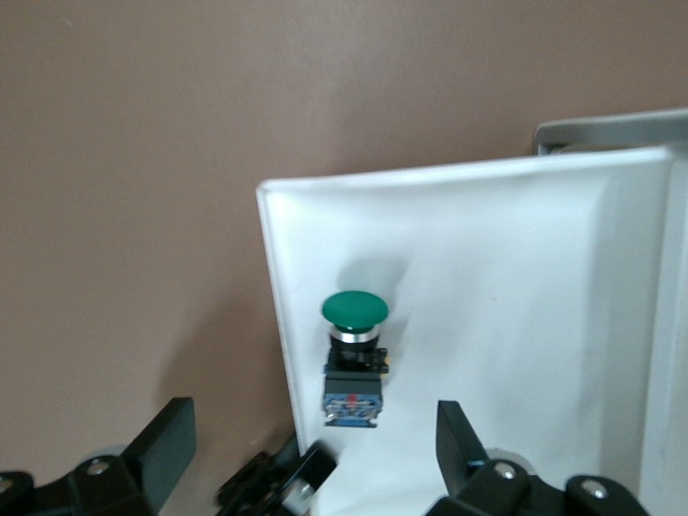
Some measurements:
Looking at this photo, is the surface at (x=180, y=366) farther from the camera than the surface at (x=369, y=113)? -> yes
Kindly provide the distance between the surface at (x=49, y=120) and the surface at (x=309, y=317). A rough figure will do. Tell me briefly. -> About 24 centimetres.
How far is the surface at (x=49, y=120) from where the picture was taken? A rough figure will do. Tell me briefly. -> About 30 centimetres from the camera.
